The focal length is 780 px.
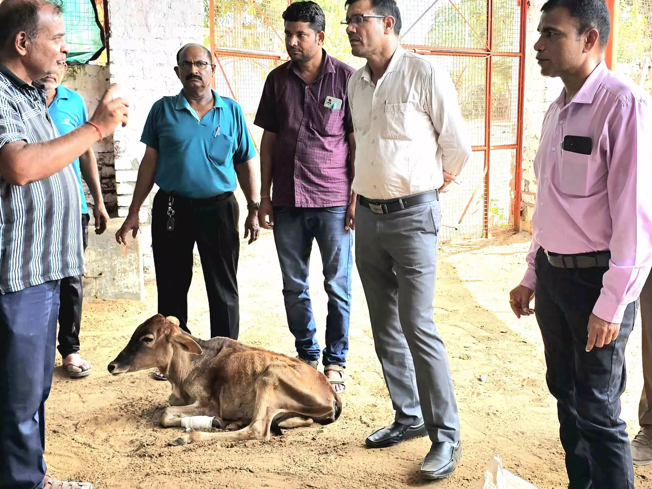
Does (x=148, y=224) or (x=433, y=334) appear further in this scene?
(x=148, y=224)

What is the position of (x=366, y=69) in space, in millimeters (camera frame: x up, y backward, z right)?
(842, -3718, 197)

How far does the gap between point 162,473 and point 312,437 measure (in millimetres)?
814

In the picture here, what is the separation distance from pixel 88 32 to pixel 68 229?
167 inches

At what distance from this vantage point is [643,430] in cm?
387

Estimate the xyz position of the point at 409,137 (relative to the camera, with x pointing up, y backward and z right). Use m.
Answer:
(0.49, -3.51, 0.38)

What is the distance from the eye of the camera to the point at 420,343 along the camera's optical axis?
354cm

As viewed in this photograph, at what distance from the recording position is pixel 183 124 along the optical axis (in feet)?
15.4

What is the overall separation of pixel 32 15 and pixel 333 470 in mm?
2375

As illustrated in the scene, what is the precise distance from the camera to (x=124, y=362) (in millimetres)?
4341

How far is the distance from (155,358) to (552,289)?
7.89 ft

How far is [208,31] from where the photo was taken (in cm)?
977

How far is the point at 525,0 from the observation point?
890 centimetres

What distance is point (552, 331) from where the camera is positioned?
282 cm

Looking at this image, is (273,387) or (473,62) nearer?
(273,387)

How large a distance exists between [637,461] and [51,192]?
2932mm

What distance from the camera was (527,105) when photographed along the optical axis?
9277 mm

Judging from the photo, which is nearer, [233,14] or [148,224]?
[148,224]

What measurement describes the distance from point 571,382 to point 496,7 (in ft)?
24.7

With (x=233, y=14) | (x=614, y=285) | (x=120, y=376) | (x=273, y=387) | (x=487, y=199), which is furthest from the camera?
(x=233, y=14)

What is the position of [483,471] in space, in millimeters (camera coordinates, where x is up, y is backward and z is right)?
(-1069, -3686, 745)

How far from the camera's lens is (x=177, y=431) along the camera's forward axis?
4.24 meters

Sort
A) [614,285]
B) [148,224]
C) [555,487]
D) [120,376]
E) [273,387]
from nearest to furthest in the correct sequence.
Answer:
[614,285]
[555,487]
[273,387]
[120,376]
[148,224]
